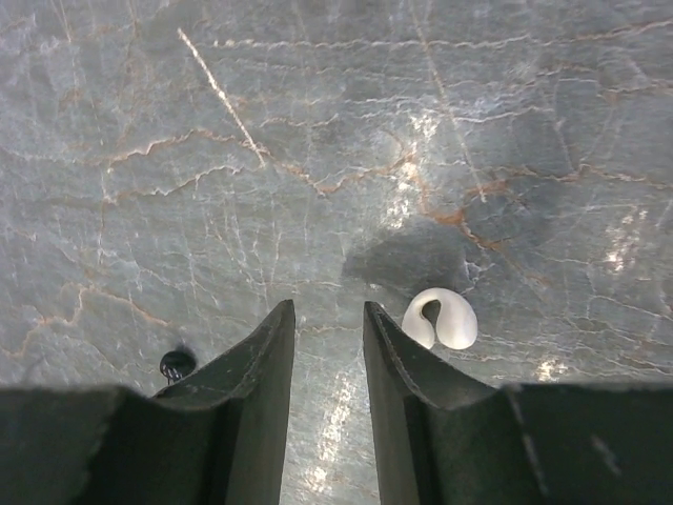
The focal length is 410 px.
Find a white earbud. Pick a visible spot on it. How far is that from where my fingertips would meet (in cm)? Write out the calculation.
Where the fingertips would meet: pixel (329, 311), depth ≈ 14.9 cm
White earbud: pixel (442, 320), depth ≈ 14.7 cm
Forward = object depth - fingertip depth = 14.7 - 14.9 = -0.2 cm
Right of the fingertips ≈ 4.0 cm
Down from the fingertips ≈ 0.3 cm
Straight-line distance = √(forward² + right² + down²) = √((-0.2)² + 4.0² + 0.3²) = 4.0 cm
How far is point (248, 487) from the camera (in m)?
0.070
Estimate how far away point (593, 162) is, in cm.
12.0
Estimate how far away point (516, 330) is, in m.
0.144
